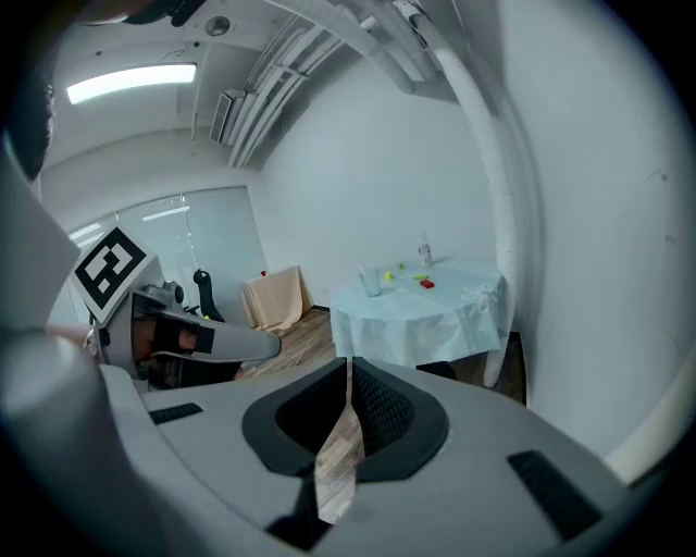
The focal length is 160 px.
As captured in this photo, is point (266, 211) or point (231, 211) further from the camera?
point (266, 211)

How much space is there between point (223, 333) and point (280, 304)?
7.675 feet

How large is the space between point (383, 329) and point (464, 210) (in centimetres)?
99.3

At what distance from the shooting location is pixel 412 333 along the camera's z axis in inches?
16.84

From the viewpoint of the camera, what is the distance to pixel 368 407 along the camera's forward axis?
0.076 meters

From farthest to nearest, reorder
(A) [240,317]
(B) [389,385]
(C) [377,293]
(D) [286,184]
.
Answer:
(A) [240,317]
(D) [286,184]
(C) [377,293]
(B) [389,385]

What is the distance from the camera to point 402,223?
1.227 meters

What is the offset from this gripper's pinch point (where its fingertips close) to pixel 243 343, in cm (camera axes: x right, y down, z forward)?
(-7.7, -0.1, 0.6)

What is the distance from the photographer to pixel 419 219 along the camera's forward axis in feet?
3.715

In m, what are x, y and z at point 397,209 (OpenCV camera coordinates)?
(0.384, -0.544, 1.219)

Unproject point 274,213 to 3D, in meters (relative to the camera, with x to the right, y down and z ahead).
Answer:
(-1.206, -1.045, 2.438)

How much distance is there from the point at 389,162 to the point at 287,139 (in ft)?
5.371

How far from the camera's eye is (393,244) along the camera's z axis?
134.4 centimetres

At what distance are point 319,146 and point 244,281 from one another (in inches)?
86.12

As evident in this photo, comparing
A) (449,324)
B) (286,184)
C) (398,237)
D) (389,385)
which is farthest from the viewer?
(286,184)

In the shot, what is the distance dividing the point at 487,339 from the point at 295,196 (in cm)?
232.4

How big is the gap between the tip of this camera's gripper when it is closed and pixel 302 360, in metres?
1.532

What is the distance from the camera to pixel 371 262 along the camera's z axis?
154.7 centimetres

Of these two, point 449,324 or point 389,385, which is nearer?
point 389,385

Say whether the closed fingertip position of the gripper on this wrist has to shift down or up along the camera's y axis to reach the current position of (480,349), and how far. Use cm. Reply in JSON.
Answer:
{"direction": "down", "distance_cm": 15.6}

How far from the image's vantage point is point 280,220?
7.820 ft

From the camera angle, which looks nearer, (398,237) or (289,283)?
(398,237)

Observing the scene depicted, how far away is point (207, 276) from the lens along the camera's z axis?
64.58 inches

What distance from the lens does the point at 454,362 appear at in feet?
3.127

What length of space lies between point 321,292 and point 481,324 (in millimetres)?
2011

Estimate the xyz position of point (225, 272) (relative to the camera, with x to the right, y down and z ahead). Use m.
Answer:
(-1.877, -0.085, 2.164)

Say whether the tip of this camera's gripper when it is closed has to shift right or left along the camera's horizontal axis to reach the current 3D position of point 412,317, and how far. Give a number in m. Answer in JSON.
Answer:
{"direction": "right", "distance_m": 0.181}
